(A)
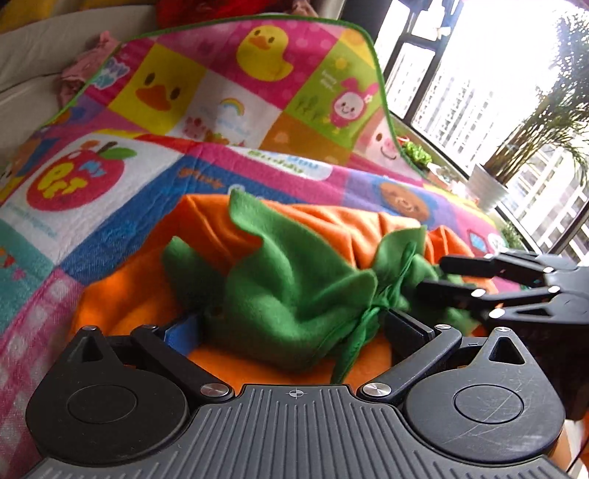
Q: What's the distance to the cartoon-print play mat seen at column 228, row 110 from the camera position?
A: 506 millimetres
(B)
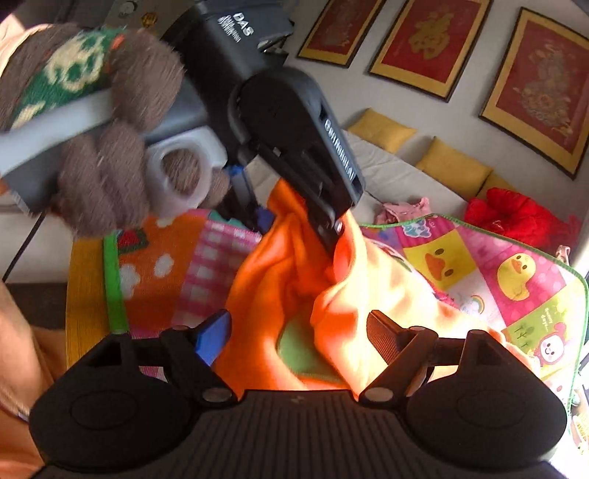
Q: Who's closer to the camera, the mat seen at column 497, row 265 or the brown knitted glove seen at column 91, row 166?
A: the brown knitted glove
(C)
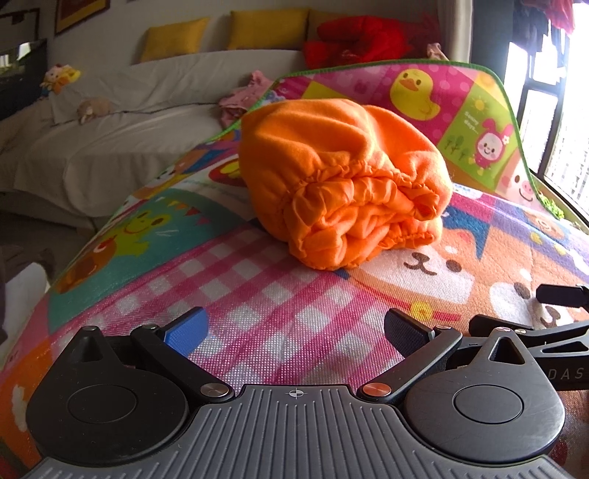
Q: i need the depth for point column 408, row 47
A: 787 millimetres
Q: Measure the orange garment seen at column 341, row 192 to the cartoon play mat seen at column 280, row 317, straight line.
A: 85 millimetres
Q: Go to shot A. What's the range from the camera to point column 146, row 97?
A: 503 millimetres
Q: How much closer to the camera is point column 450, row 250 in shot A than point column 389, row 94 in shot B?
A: 1381 millimetres
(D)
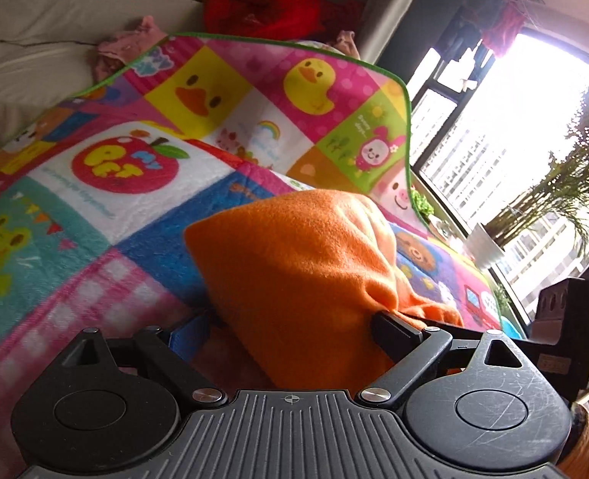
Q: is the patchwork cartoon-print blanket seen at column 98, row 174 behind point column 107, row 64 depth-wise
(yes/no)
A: no
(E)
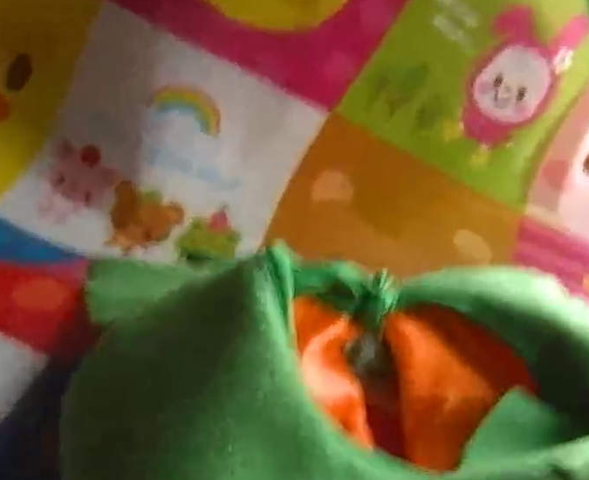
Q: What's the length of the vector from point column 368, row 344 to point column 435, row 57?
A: 289 millimetres
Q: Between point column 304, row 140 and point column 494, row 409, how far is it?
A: 299 millimetres
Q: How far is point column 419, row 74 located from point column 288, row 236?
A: 157 millimetres
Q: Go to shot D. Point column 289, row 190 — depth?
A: 376 millimetres
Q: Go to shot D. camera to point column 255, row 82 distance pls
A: 553 millimetres
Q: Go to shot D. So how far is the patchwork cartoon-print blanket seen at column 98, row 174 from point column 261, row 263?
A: 231 millimetres
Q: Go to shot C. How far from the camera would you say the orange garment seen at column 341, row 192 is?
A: 166 millimetres
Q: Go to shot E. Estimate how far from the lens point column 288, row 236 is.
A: 498 millimetres
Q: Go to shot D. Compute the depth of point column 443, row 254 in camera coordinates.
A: 490 millimetres
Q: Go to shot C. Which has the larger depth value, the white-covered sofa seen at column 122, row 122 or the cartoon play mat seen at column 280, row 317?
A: the white-covered sofa
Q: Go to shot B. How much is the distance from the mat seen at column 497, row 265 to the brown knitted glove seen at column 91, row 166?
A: 797 millimetres
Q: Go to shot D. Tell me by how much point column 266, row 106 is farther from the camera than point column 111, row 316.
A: 404 millimetres
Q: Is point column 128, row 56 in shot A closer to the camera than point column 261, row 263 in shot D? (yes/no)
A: no
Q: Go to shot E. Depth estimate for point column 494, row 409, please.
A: 226 millimetres
